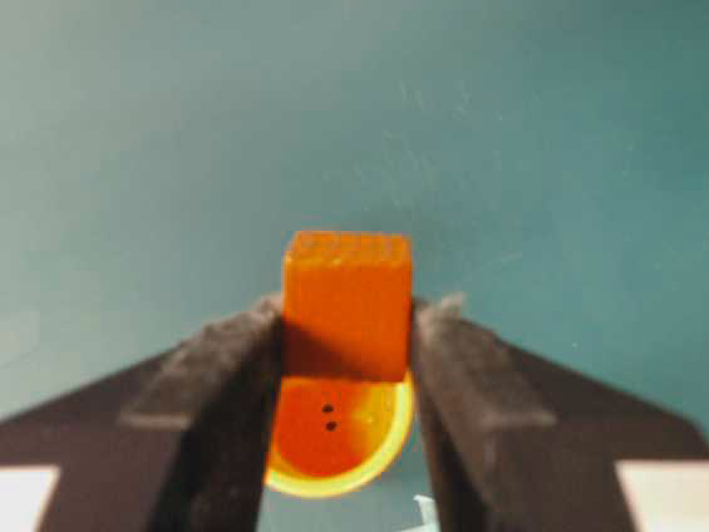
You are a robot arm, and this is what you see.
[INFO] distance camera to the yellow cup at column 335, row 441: 0.25 m
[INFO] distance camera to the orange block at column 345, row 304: 0.14 m
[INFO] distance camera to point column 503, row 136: 0.33 m
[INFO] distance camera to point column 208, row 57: 0.34 m
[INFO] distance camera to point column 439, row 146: 0.33 m
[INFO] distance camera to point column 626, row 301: 0.31 m
